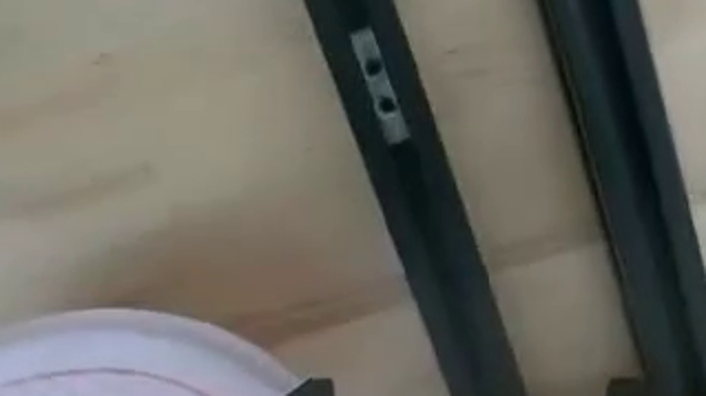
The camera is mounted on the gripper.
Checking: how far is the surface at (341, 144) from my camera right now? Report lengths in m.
Around 0.209 m.
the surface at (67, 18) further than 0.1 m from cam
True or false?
True.
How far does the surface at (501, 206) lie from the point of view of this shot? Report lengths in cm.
Around 20.8 cm.
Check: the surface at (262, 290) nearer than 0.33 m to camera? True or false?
True.
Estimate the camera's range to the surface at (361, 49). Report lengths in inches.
Around 7.4 in.
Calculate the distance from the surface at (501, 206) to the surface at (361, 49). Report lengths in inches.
Around 2.4 in.
